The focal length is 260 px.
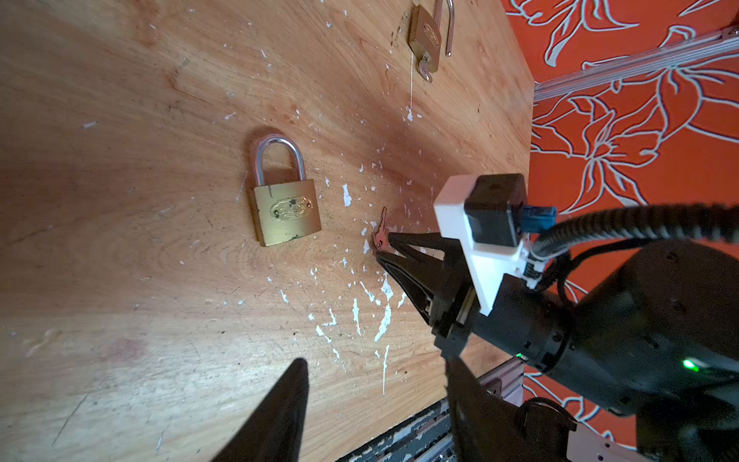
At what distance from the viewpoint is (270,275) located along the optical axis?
0.641 ft

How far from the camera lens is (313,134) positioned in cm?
22.1

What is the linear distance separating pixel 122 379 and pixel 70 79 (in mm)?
143

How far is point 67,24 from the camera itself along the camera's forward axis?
0.123 metres

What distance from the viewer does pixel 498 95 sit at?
1.762 ft

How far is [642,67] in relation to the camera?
650mm

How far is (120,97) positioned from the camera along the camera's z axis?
136 millimetres

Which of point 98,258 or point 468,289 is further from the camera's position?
point 468,289

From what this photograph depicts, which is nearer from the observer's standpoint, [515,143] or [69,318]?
[69,318]

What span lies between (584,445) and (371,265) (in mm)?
387

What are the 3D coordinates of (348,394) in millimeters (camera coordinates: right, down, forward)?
(-26, 157, 252)

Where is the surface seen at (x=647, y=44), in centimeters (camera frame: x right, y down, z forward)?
(65.3, -39.8, 62.1)

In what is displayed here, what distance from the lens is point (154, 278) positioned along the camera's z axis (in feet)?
0.481

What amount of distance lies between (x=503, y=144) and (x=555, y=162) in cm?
31.1

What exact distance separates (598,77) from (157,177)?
984mm

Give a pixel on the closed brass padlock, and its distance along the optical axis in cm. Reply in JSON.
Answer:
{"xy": [285, 215], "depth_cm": 18.6}

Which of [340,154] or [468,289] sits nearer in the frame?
[468,289]

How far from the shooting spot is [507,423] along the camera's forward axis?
0.066m
